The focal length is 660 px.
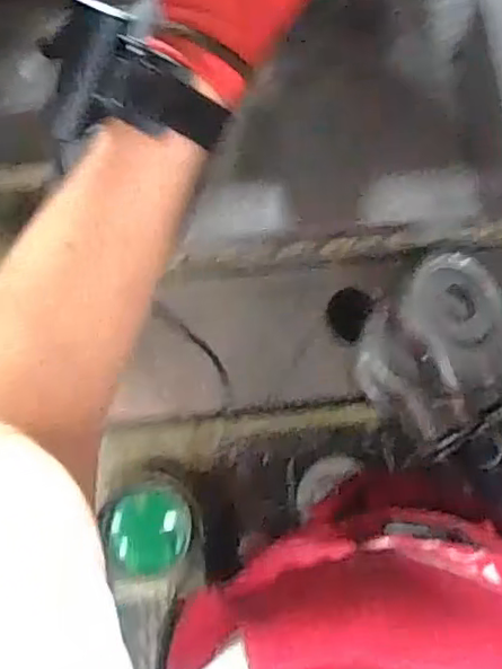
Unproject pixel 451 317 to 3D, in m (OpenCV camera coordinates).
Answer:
(0.162, -0.015, 0.533)

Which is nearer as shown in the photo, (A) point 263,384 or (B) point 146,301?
(B) point 146,301

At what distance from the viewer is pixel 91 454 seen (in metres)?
0.346

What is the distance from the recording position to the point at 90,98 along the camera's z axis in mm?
316

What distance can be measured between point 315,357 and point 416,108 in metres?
0.231

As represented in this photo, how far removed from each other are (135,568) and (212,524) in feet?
0.277

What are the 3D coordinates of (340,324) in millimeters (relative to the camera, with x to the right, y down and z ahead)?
(78, -12, 581)

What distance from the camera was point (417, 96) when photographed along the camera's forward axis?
0.471m

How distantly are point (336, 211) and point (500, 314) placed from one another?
0.162 meters

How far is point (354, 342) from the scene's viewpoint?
1.897 ft

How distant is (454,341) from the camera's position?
1.736 feet

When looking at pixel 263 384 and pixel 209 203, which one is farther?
pixel 263 384

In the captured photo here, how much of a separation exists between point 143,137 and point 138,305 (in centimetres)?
8.2

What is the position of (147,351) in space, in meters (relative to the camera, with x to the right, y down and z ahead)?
(-0.086, 0.009, 0.593)

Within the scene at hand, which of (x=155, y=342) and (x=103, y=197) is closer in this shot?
(x=103, y=197)

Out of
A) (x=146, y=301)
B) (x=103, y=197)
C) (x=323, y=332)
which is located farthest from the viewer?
(x=323, y=332)

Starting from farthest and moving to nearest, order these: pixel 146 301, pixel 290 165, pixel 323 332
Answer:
pixel 323 332
pixel 290 165
pixel 146 301

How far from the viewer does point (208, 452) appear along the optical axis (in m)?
0.606

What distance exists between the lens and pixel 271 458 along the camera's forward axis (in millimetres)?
603

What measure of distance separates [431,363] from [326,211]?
14.5cm

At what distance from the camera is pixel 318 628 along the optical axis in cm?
26.3

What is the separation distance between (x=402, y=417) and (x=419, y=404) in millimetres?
20

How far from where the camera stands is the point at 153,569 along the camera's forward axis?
63.9cm
